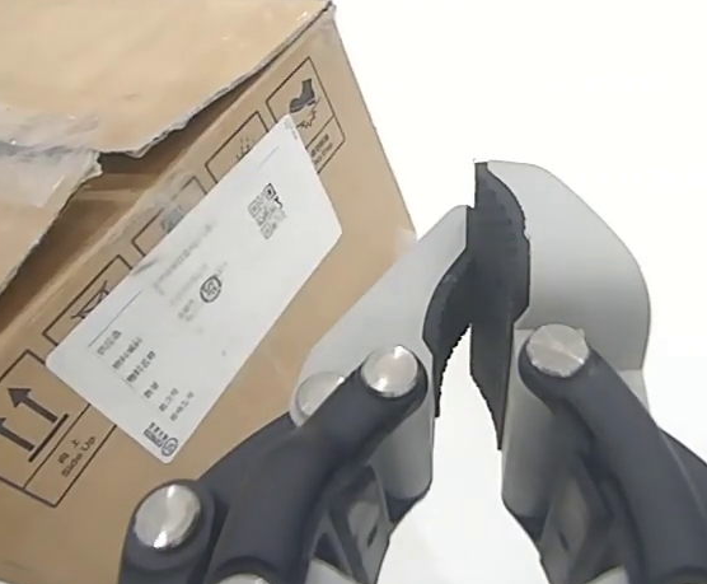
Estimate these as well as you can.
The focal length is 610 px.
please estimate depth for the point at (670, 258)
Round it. 0.32 meters
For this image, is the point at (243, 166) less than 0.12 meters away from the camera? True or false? False
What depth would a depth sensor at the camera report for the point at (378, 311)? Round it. 0.10 meters
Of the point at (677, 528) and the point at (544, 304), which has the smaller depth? The point at (677, 528)
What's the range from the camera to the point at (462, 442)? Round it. 0.30 meters
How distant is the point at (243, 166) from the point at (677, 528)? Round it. 0.22 meters
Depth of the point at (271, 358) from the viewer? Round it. 0.30 meters
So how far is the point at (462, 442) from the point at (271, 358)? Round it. 0.10 meters
